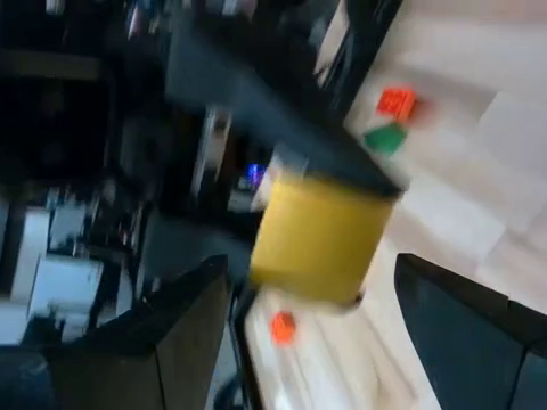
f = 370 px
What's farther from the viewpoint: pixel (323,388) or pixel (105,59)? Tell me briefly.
Pixel (323,388) is the more distant one.

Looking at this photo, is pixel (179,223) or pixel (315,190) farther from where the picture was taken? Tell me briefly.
Pixel (179,223) is further.

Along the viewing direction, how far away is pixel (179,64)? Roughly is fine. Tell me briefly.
115 mm, roughly.

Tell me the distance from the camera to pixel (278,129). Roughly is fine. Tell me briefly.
Roughly 105 mm from the viewpoint.

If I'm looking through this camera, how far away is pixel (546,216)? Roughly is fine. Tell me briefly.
Its depth is about 247 mm.

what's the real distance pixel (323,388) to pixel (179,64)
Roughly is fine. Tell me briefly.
Roughly 402 mm.

